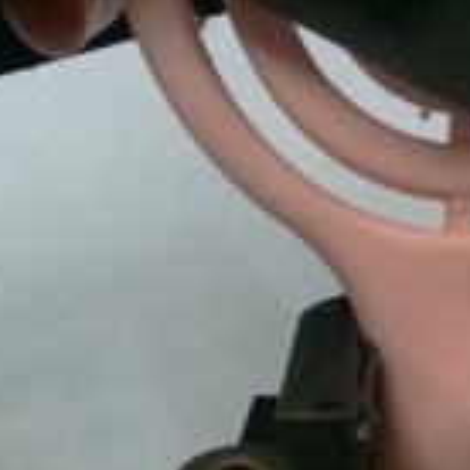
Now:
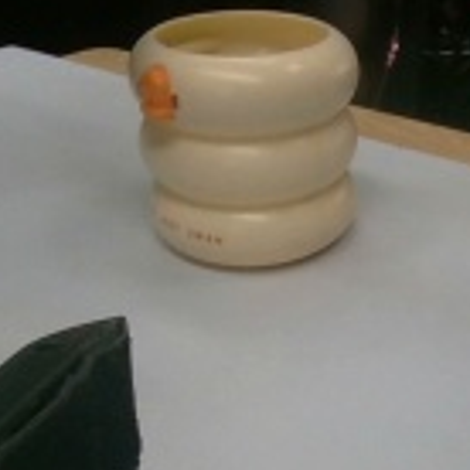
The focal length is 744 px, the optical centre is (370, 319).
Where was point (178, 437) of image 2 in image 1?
out of view
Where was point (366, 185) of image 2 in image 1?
out of view
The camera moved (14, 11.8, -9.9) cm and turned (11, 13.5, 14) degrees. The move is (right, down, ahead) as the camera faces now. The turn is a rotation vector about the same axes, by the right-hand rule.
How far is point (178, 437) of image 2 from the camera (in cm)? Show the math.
In image 1: out of view, so can't triangulate
Depth ≈ 26.3 cm
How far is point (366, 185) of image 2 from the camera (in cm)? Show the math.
In image 1: out of view, so can't triangulate
Depth ≈ 43.5 cm
